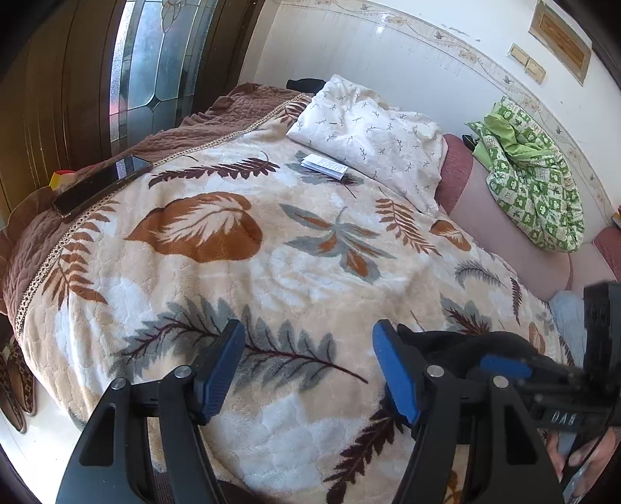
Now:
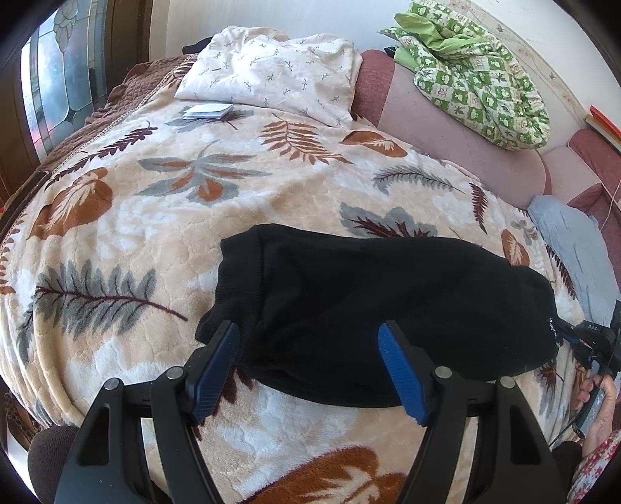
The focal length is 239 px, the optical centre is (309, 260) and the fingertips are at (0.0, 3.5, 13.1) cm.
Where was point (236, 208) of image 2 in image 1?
[390, 290]
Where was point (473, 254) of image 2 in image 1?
[519, 345]
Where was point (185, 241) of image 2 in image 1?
[361, 314]
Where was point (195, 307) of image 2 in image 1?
[373, 373]
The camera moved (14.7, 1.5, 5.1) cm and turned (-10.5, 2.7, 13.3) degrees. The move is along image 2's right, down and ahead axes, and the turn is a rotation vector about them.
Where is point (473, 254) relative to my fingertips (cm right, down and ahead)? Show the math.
Same point in image 1: (519, 345)
Lens distortion: too large to triangulate
Estimated depth ≈ 23.1 cm
Right of the camera ≈ 19.2 cm
Down from the camera ≈ -0.7 cm
From the fingertips = (right, down, depth) − fingertips = (19.2, -0.7, 23.1) − (0.0, 3.5, 13.1) = (19.2, -4.2, 10.0) cm
Is that point where the fingertips would close? no
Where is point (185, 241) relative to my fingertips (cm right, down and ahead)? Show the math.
Same point in image 1: (361, 314)
Lens distortion: too large to triangulate
Estimated depth ≈ 17.9 cm
Right of the camera ≈ -10.3 cm
Down from the camera ≈ -1.6 cm
From the fingertips = (right, down, depth) − fingertips = (-10.3, -1.6, 17.9) − (0.0, 3.5, 13.1) = (-10.3, -5.1, 4.8) cm
Is that point where the fingertips would close? no
